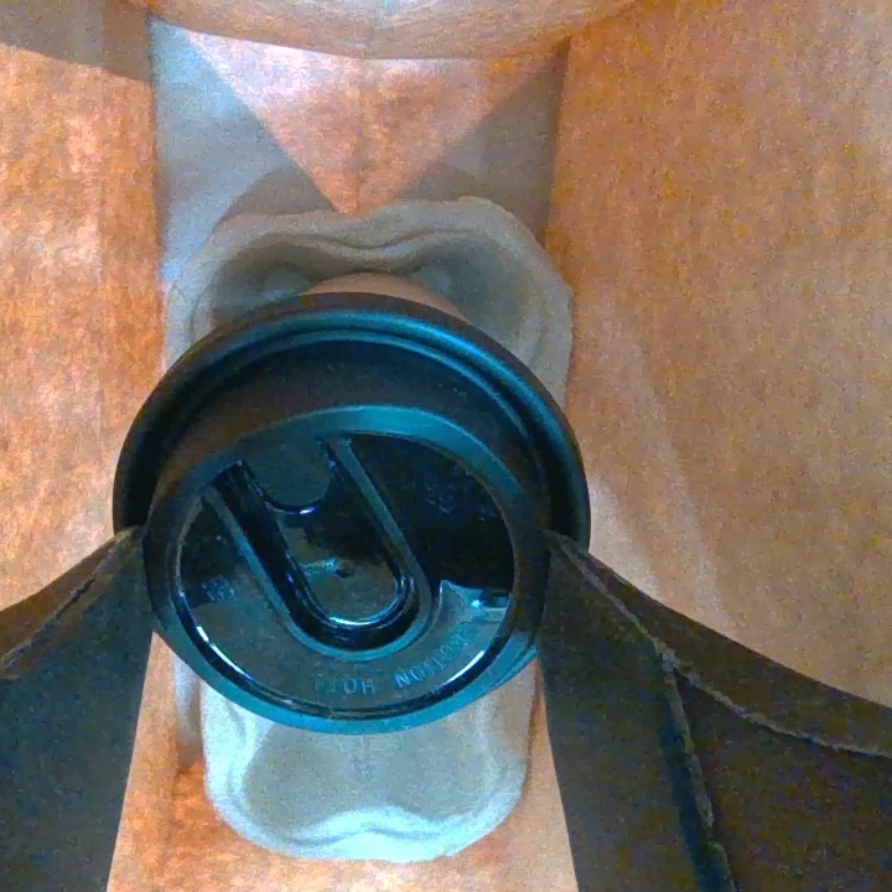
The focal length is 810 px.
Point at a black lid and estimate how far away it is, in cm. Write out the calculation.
Position in the image: (349, 478)
Endpoints: (271, 306), (443, 714)
Apparent span = √((443 − 271)² + (714 − 306)²) = 443 px
True span ≈ 7.9 cm
Distance = focal length × true span ÷ apparent span = 810 × 7.9 ÷ 443 = 14.4 cm
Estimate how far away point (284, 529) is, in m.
0.141
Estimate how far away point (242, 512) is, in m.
0.137
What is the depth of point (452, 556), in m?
0.138
